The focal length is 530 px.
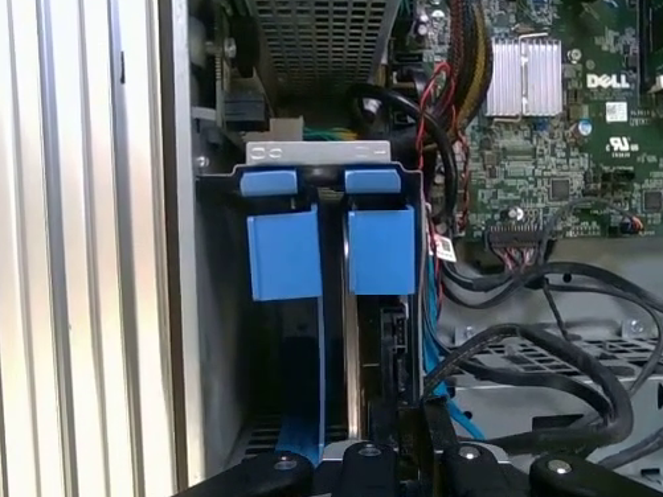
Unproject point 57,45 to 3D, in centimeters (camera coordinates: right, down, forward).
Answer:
(-15.3, -11.4, 30.4)

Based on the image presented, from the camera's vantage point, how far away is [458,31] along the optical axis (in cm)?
23.2

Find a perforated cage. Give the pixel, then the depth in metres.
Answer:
(319,16), 0.188 metres

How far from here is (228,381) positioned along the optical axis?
0.678 ft

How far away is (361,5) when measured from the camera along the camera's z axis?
181 millimetres

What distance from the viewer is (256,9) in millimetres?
183

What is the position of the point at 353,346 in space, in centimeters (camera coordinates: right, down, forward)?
(0.7, 3.2, 16.9)

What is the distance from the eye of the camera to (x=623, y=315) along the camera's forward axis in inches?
12.29

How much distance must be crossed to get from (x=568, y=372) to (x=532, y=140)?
13.6 centimetres

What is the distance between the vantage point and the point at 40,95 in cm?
30.3

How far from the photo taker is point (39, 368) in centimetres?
30.3

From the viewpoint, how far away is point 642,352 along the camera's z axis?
0.883 ft

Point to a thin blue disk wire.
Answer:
(463, 422)

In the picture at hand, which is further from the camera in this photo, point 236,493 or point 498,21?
point 498,21

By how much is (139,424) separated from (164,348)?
0.047 meters

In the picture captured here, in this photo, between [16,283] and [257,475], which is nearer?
[257,475]

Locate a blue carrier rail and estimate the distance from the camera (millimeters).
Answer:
(295, 424), 239 millimeters

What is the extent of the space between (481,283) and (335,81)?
0.135 metres

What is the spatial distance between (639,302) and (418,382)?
210mm

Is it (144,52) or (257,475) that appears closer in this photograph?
(257,475)
